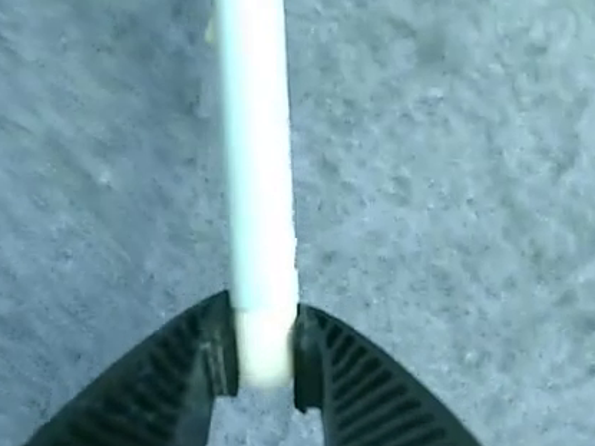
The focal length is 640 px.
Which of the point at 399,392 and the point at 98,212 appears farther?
the point at 98,212

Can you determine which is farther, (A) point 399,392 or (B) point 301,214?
(B) point 301,214

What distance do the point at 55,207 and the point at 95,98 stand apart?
0.115 ft

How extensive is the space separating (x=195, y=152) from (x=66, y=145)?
0.037 meters

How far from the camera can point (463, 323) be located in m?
0.206

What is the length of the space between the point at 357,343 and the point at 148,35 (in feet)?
0.355

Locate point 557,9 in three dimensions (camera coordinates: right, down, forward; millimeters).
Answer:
(72, -59, 177)

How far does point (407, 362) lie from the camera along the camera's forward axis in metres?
0.210

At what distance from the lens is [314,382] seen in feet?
0.378

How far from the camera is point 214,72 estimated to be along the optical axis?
0.179 m

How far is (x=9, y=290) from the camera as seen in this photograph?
0.648 ft

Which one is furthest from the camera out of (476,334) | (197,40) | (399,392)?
(476,334)

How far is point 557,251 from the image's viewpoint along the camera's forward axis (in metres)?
0.199

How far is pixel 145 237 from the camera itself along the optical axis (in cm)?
19.4

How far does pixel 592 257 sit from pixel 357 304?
0.073 meters

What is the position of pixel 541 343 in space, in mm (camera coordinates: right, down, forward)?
(78, 38, 209)

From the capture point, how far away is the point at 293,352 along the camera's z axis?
122 mm

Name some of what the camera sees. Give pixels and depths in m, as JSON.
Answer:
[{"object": "slim white pen", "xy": [251, 108], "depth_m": 0.114}]
